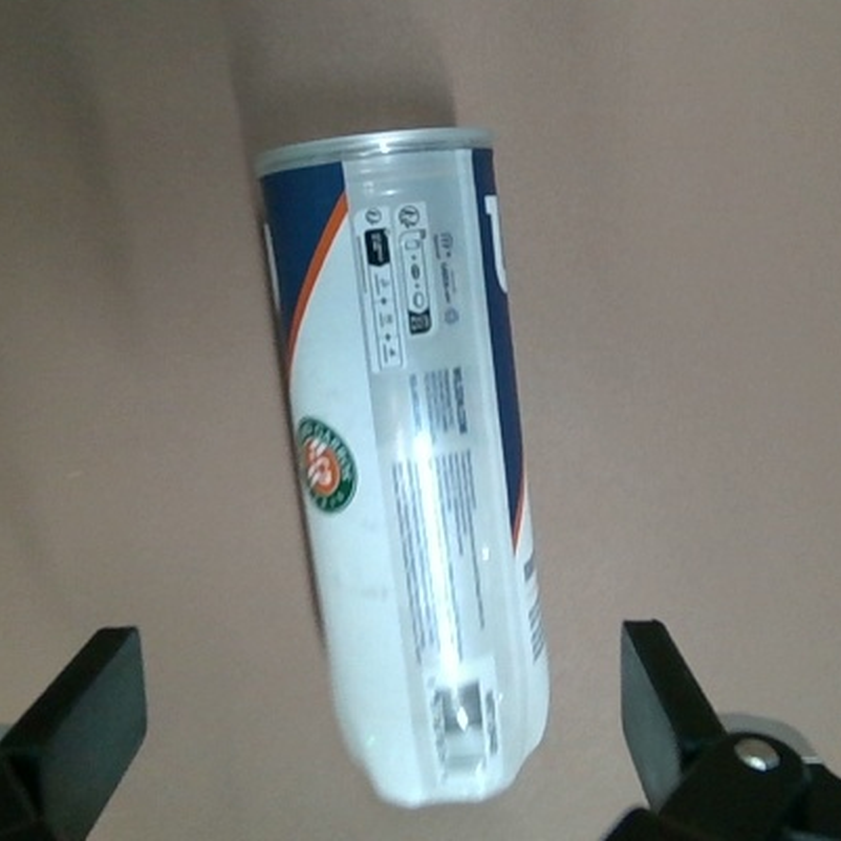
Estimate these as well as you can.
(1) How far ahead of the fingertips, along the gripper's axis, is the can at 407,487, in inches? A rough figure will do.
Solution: About 3 inches along the axis.
